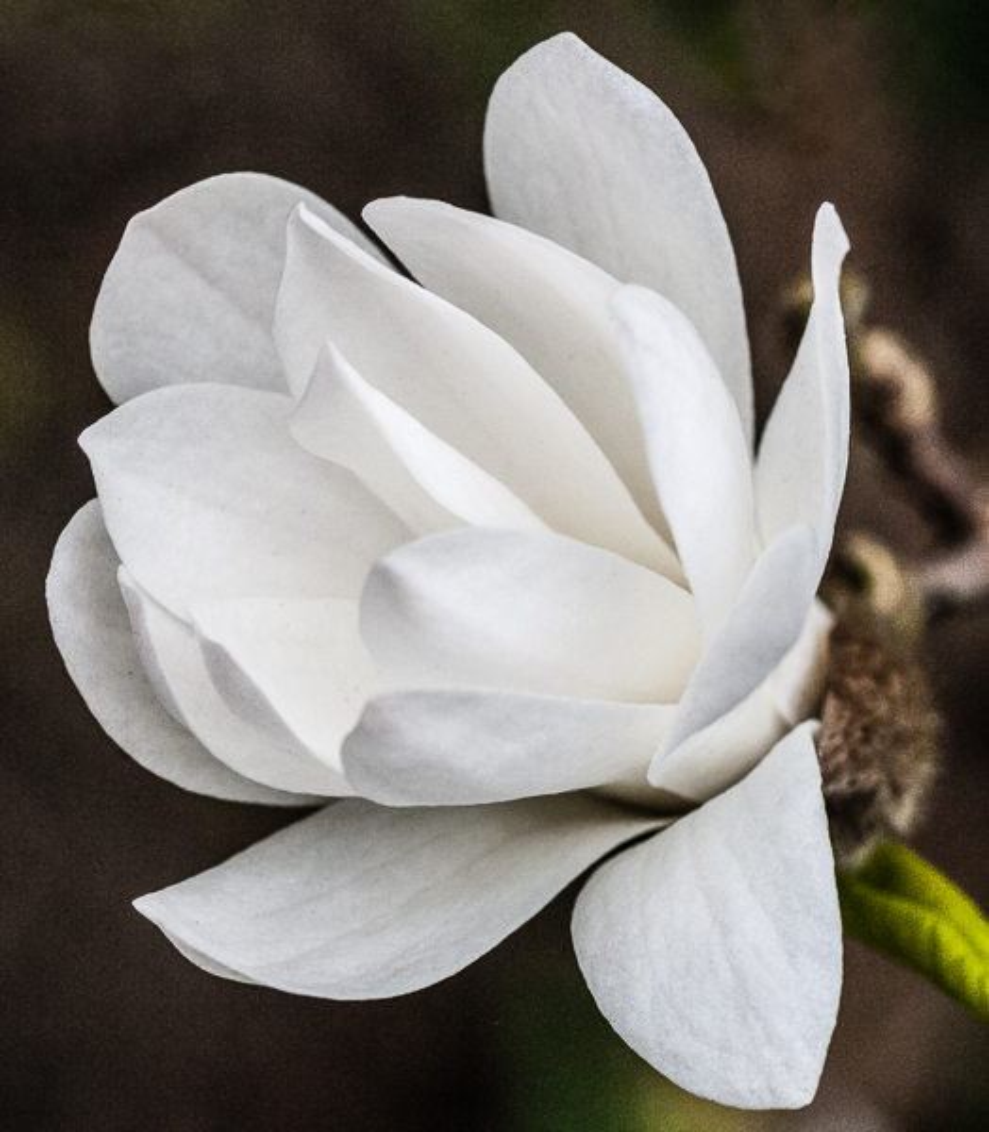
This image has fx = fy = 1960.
Which is closer: the white petal at pixel (x=385, y=891), point (x=778, y=961)?
point (x=778, y=961)

At what distance from the camera does point (x=718, y=768) appear? Report lengths in inches. Number only.
8.0

From this vantage point, how far off is point (x=854, y=810)? Report lengths in inches. Number only.
8.5

Could you estimate how far point (x=219, y=897) is from the camera? Report lengths in inches. Number only.
8.2

Using depth, how far is the white petal at pixel (x=385, y=891) from point (x=778, y=961)? Report lengths in inches. Number only.
1.9

